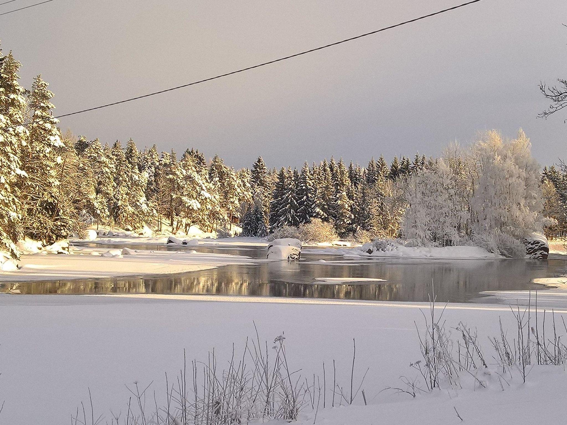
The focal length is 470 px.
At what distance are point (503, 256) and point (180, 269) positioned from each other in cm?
2972

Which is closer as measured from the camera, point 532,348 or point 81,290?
point 532,348

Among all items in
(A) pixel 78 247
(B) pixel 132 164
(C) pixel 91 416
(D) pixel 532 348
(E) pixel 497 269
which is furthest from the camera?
(B) pixel 132 164

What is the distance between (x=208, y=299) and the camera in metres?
12.6

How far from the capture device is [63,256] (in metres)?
28.0

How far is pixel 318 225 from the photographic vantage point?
60281 millimetres

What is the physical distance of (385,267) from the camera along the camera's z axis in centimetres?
2684

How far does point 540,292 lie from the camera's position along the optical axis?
15594 millimetres

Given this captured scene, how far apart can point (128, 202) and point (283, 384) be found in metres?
70.9

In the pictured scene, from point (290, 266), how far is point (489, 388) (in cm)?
2241

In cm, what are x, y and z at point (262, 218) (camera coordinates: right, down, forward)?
(-349, 99, 7862)

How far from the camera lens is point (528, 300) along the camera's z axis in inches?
530

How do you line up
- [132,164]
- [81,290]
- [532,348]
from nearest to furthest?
1. [532,348]
2. [81,290]
3. [132,164]

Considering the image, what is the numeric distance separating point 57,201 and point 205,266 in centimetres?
1162

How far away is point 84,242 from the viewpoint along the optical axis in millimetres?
51750

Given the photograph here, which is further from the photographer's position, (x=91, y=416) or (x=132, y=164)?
(x=132, y=164)

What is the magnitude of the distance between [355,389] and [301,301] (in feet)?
23.7

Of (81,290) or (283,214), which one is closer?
(81,290)

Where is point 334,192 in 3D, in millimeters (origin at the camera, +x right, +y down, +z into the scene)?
(7942, -3181, 73688)

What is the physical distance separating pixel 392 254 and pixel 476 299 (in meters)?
26.3

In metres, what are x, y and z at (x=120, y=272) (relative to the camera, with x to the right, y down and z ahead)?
(-7.03, 2.59, 20.27)

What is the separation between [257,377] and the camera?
5.41 m

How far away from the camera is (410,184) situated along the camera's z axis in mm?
43438
